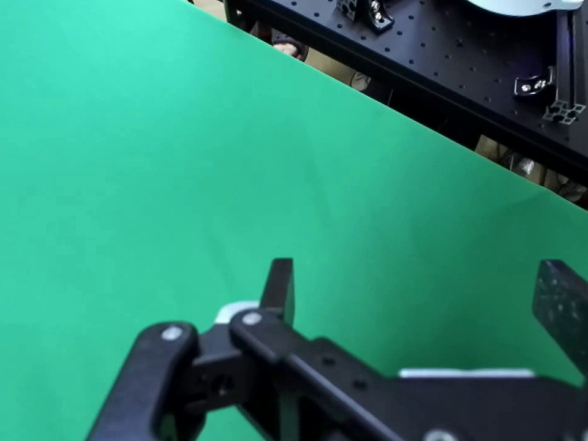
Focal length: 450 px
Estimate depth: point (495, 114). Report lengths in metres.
0.456 metres.
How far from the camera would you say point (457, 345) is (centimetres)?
35.4 centimetres.
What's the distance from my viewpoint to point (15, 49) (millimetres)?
485 millimetres.
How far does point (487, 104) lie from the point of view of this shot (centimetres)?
45.8 centimetres.
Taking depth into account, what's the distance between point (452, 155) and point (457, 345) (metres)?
0.185 metres.
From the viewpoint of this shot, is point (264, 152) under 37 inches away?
Yes.
